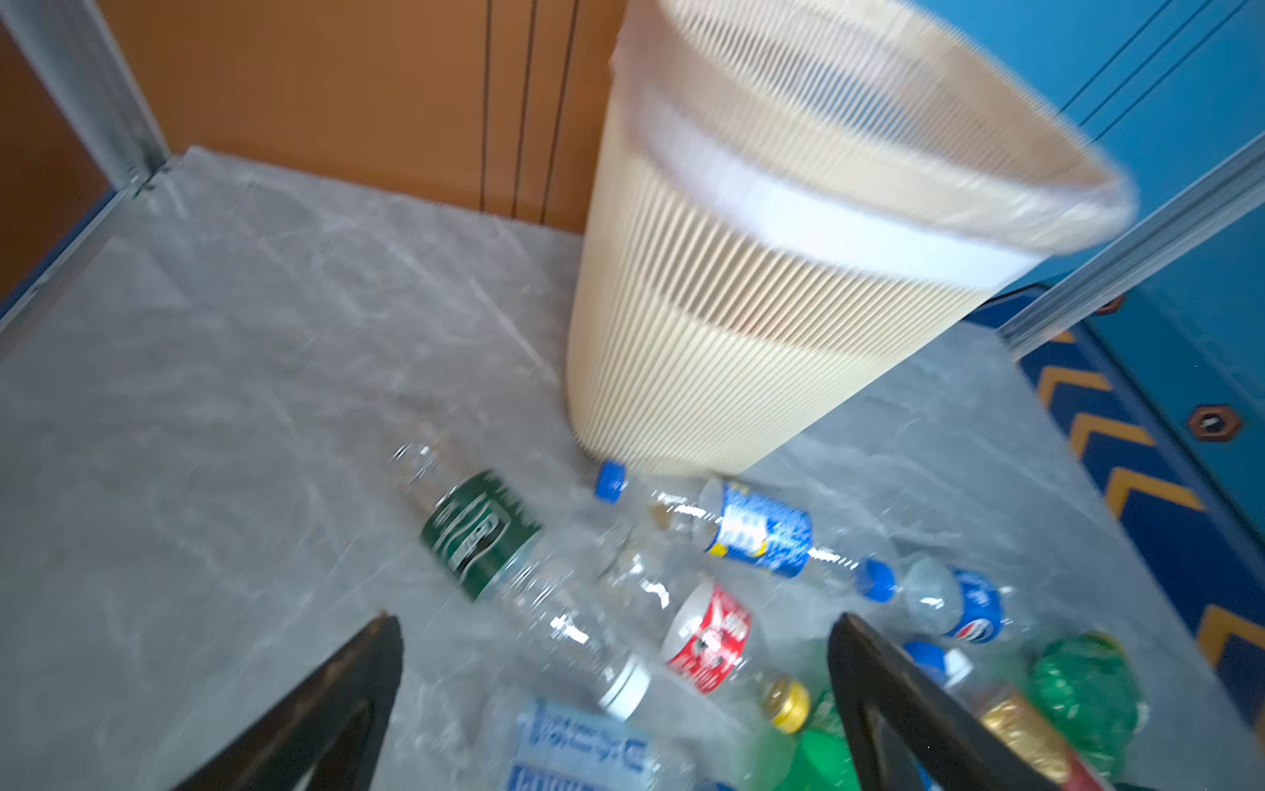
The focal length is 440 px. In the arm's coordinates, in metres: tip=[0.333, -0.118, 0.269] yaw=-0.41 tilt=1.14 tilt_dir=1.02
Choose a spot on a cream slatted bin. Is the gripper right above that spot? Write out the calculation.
Cream slatted bin: pixel (837, 176)
Spot straight below the gripper: (497, 716)
Gap right in the image ≈ 0.074 m
Gap up in the image ≈ 0.140 m
Image right, in the arm's axes = (cos(yaw), sin(yaw)) = (cos(-0.41), sin(-0.41)) = (0.917, -0.399)
Image up, in the arm's axes = (-sin(yaw), cos(yaw)) = (0.399, 0.917)
Move = gap right * image right + gap up * image up = 0.074 * (0.917, -0.399) + 0.140 * (0.399, 0.917) = (0.124, 0.099) m
New position = tip + move = (0.333, -0.118) + (0.124, 0.099) = (0.457, -0.019) m
Length of the move = sqrt(0.124^2 + 0.099^2) = 0.159 m
Lined up (within 0.02 m)? 0.159 >= 0.02, so no
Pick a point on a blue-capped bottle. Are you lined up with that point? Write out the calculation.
Blue-capped bottle: pixel (713, 515)
Spot straight below the gripper: (497, 716)
Gap right in the image ≈ 0.139 m
Gap up in the image ≈ 0.117 m
Image right, in the arm's axes = (cos(yaw), sin(yaw)) = (cos(-0.41), sin(-0.41)) = (0.917, -0.399)
Image up, in the arm's axes = (-sin(yaw), cos(yaw)) = (0.399, 0.917)
Move = gap right * image right + gap up * image up = 0.139 * (0.917, -0.399) + 0.117 * (0.399, 0.917) = (0.174, 0.052) m
New position = tip + move = (0.333, -0.118) + (0.174, 0.052) = (0.507, -0.066) m
Length of the move = sqrt(0.174^2 + 0.052^2) = 0.182 m
Lined up (within 0.02 m)? 0.182 >= 0.02, so no
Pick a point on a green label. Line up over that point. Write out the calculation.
Green label: pixel (476, 528)
Spot straight below the gripper: (497, 716)
Gap right in the image ≈ -0.033 m
Gap up in the image ≈ 0.088 m
Image right, in the arm's axes = (cos(yaw), sin(yaw)) = (cos(-0.41), sin(-0.41)) = (0.917, -0.399)
Image up, in the arm's axes = (-sin(yaw), cos(yaw)) = (0.399, 0.917)
Move = gap right * image right + gap up * image up = -0.033 * (0.917, -0.399) + 0.088 * (0.399, 0.917) = (0.005, 0.094) m
New position = tip + move = (0.333, -0.118) + (0.005, 0.094) = (0.338, -0.024) m
Length of the move = sqrt(0.005^2 + 0.094^2) = 0.094 m
Lined up already (within 0.02 m)? 0.094 >= 0.02, so no
